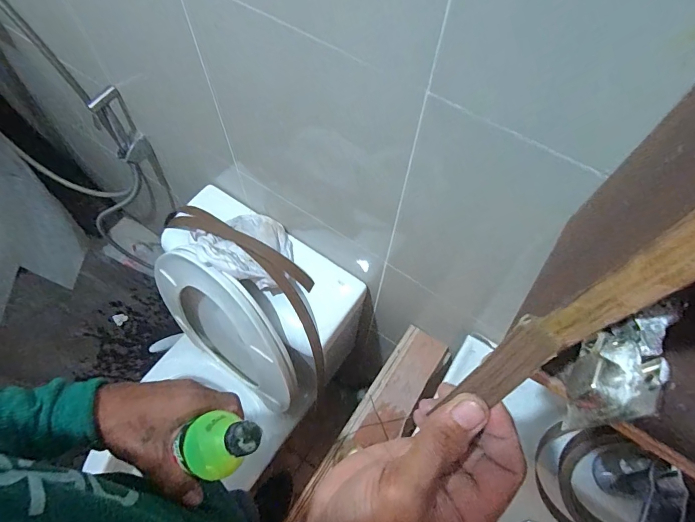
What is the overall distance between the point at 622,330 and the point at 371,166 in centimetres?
58.4

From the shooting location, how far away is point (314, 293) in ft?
2.18

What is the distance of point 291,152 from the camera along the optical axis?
72.8 centimetres

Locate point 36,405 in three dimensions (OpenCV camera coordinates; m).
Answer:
(-0.282, 0.131, 0.353)

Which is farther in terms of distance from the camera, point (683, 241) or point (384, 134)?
point (384, 134)

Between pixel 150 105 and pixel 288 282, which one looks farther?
pixel 150 105

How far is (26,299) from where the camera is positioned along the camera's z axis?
894 millimetres

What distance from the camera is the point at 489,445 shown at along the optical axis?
0.751 feet

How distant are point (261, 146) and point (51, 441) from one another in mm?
534

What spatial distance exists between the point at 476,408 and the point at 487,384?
0.052ft

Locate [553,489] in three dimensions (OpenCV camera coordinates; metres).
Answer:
(0.269, 0.298, 0.509)

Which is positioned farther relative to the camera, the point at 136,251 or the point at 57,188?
the point at 136,251

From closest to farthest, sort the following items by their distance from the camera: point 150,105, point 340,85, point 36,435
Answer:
point 36,435
point 340,85
point 150,105

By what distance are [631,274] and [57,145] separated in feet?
5.15

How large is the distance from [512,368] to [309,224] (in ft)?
1.89

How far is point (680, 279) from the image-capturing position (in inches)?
5.52

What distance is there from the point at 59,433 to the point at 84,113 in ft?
3.62

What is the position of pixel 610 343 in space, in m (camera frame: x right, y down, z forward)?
(0.113, 0.035, 0.168)

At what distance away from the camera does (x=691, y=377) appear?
0.25m

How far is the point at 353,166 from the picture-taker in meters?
0.73

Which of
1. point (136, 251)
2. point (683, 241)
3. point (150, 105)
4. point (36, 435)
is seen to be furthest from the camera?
point (136, 251)

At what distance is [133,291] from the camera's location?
119.3cm

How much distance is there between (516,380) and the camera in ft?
0.70
